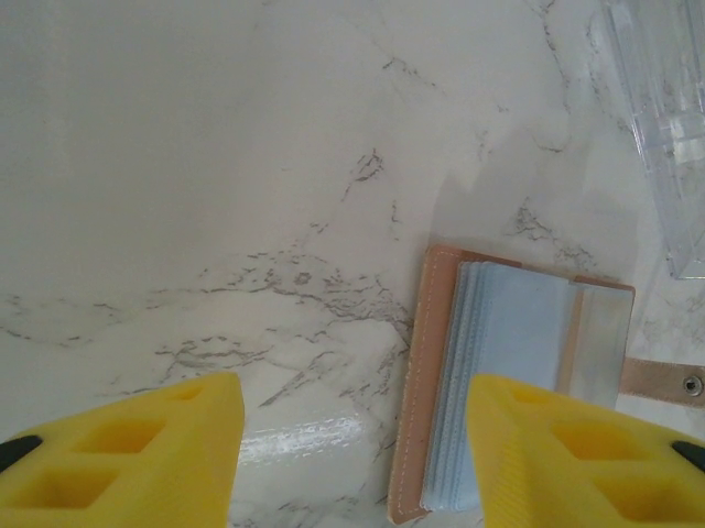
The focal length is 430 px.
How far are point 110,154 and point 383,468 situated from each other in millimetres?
139

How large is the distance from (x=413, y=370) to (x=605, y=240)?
14.7 cm

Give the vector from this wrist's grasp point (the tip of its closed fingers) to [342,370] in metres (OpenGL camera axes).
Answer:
(-0.004, -0.008, -0.053)

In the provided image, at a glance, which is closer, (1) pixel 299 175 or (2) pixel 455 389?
(1) pixel 299 175

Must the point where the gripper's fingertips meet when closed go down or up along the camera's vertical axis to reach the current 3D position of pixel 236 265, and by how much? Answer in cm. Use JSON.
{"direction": "up", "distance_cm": 2.9}

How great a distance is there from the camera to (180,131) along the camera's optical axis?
0.377ft

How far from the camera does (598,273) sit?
0.762 ft

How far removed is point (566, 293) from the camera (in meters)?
0.19

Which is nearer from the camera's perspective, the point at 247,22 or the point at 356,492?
the point at 247,22

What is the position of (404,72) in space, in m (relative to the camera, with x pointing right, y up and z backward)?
(0.019, 0.068, -0.153)

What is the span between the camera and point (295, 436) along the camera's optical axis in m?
0.14

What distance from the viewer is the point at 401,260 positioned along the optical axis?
0.16 meters

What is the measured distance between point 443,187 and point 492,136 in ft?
0.12

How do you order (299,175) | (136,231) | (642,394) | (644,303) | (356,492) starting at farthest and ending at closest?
(644,303)
(642,394)
(356,492)
(299,175)
(136,231)

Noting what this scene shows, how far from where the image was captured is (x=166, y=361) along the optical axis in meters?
0.12

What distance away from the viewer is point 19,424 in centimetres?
10.1

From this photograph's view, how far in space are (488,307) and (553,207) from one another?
0.253ft

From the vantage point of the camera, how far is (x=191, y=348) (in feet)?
0.40

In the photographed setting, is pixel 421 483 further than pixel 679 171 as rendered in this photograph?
No

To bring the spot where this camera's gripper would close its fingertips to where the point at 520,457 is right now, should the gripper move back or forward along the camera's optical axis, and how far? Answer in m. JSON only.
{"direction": "back", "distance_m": 0.028}

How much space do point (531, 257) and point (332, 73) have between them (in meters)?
0.12

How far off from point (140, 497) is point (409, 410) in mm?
119

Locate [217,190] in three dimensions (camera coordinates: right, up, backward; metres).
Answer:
(-0.038, 0.020, -0.121)

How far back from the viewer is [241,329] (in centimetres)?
12.8

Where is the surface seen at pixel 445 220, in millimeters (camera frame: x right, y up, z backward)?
(37, 16, -169)

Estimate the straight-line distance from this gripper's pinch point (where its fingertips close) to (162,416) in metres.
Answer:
0.04

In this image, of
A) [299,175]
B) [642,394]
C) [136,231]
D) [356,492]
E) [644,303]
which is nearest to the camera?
[136,231]
